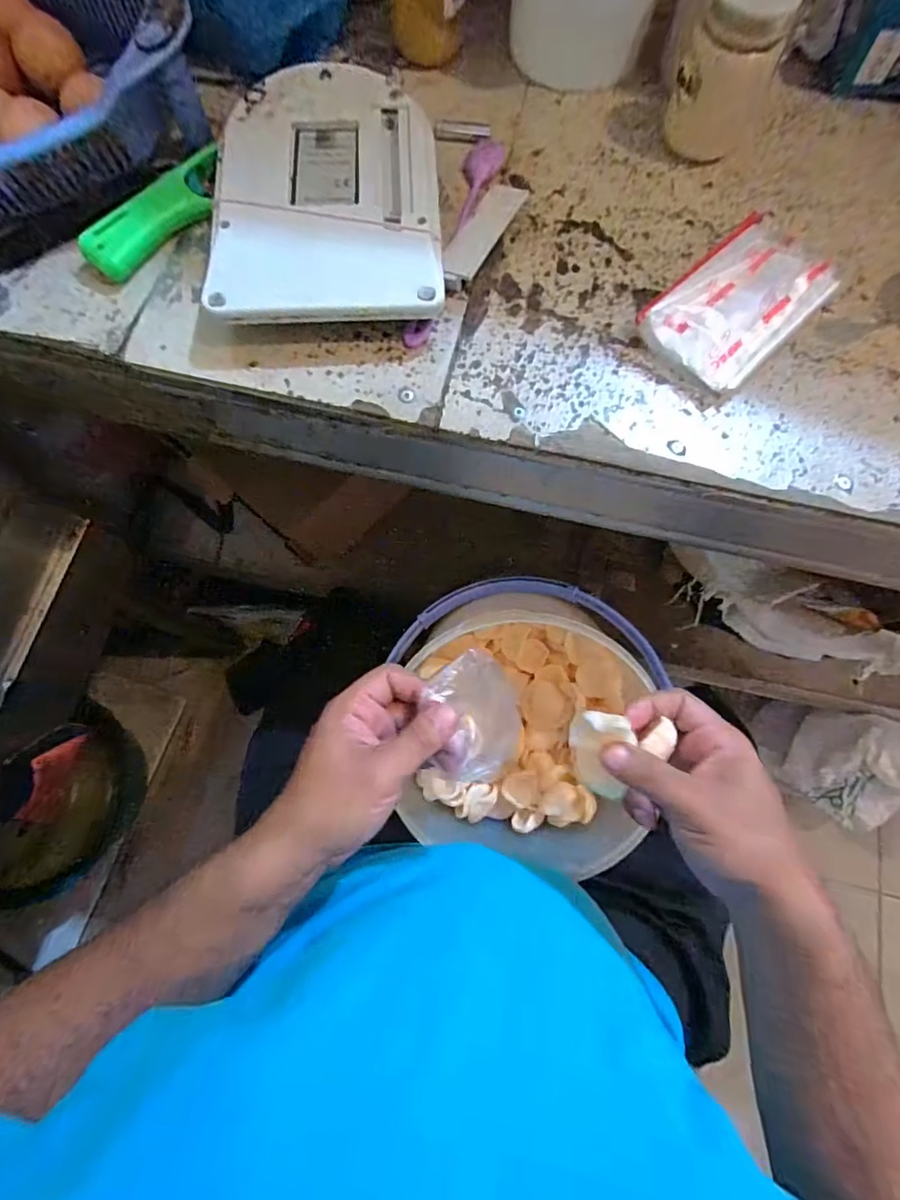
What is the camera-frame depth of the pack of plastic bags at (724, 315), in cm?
34.2
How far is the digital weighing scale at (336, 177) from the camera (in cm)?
35.3
